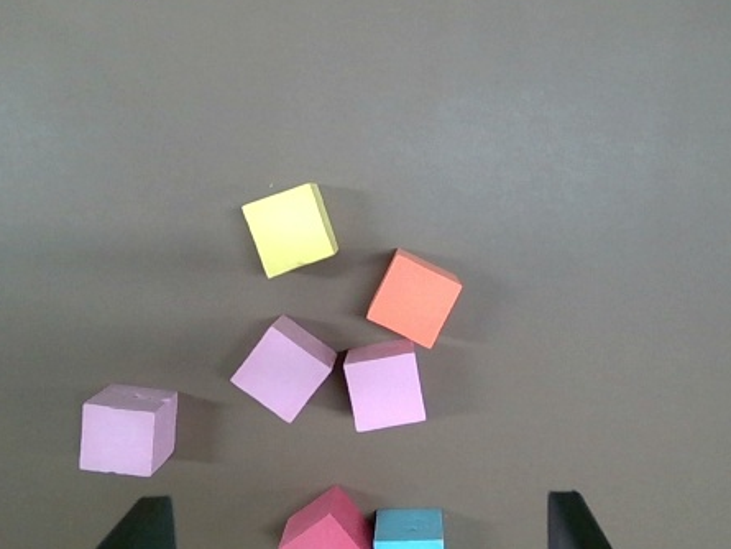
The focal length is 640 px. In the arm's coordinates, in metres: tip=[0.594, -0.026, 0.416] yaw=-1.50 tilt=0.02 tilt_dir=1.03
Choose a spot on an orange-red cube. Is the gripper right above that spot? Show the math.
Orange-red cube: at (413, 301)
Spot straight below the gripper: (395, 298)
Error right in the image ≈ 0.015 m
Error up in the image ≈ -0.003 m
Image right, in the arm's axes = (cos(yaw), sin(yaw)) = (cos(-1.50), sin(-1.50)) = (0.071, -0.997)
Image up, in the arm's axes = (-sin(yaw), cos(yaw)) = (0.997, 0.071)
Move = error right × image right + error up × image up = 0.015 × (0.071, -0.997) + (-0.003) × (0.997, 0.071) = (-0.002, -0.015) m
Goal = tip + move = (0.594, -0.026) + (-0.002, -0.015) = (0.592, -0.041) m
Distance to move = √((-0.002)² + (-0.015)²) = 0.015 m
Lined up (within 0.02 m)? 0.015 < 0.02, so yes
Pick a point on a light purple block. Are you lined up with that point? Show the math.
Light purple block: at (289, 362)
Spot straight below the gripper: (395, 298)
Error right in the image ≈ -0.088 m
Error up in the image ≈ -0.053 m
Image right, in the arm's axes = (cos(yaw), sin(yaw)) = (cos(-1.50), sin(-1.50)) = (0.071, -0.997)
Image up, in the arm's axes = (-sin(yaw), cos(yaw)) = (0.997, 0.071)
Move = error right × image right + error up × image up = -0.088 × (0.071, -0.997) + (-0.053) × (0.997, 0.071) = (-0.059, 0.084) m
Goal = tip + move = (0.594, -0.026) + (-0.059, 0.084) = (0.535, 0.058) m
Distance to move = √((-0.059)² + 0.084²) = 0.103 m
Lined up (within 0.02 m)? 0.103 ≥ 0.02, so no
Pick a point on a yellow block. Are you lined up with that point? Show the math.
Yellow block: at (289, 226)
Spot straight below the gripper: (395, 298)
Error right in the image ≈ -0.084 m
Error up in the image ≈ 0.060 m
Image right, in the arm's axes = (cos(yaw), sin(yaw)) = (cos(-1.50), sin(-1.50)) = (0.071, -0.997)
Image up, in the arm's axes = (-sin(yaw), cos(yaw)) = (0.997, 0.071)
Move = error right × image right + error up × image up = -0.084 × (0.071, -0.997) + 0.060 × (0.997, 0.071) = (0.054, 0.088) m
Goal = tip + move = (0.594, -0.026) + (0.054, 0.088) = (0.648, 0.062) m
Distance to move = √(0.054² + 0.088²) = 0.103 m
Lined up (within 0.02 m)? 0.103 ≥ 0.02, so no
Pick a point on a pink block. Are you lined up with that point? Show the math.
Pink block: at (128, 419)
Spot straight below the gripper: (395, 298)
Error right in the image ≈ -0.225 m
Error up in the image ≈ -0.101 m
Image right, in the arm's axes = (cos(yaw), sin(yaw)) = (cos(-1.50), sin(-1.50)) = (0.071, -0.997)
Image up, in the arm's axes = (-sin(yaw), cos(yaw)) = (0.997, 0.071)
Move = error right × image right + error up × image up = -0.225 × (0.071, -0.997) + (-0.101) × (0.997, 0.071) = (-0.117, 0.217) m
Goal = tip + move = (0.594, -0.026) + (-0.117, 0.217) = (0.477, 0.191) m
Distance to move = √((-0.117)² + 0.217²) = 0.247 m
Lined up (within 0.02 m)? 0.247 ≥ 0.02, so no
